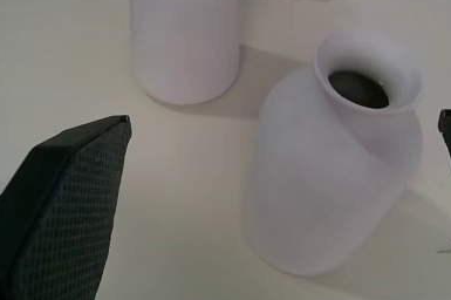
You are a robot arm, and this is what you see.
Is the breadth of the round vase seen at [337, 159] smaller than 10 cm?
yes
